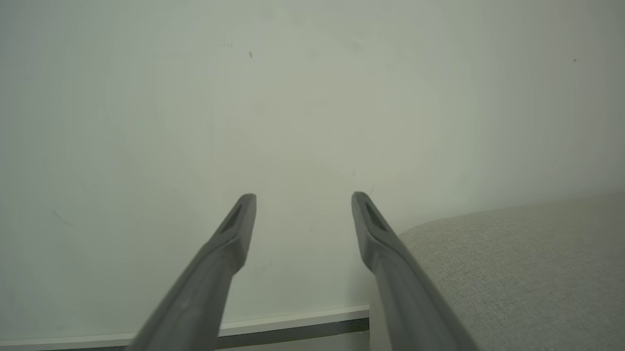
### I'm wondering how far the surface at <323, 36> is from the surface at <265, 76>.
10.0 cm.

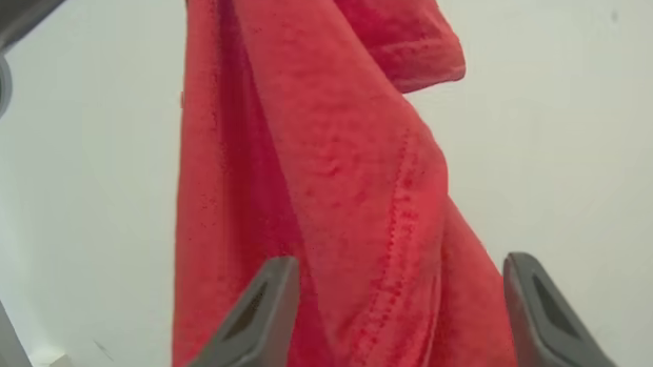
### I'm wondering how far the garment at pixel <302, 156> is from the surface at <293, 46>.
2.7 cm.

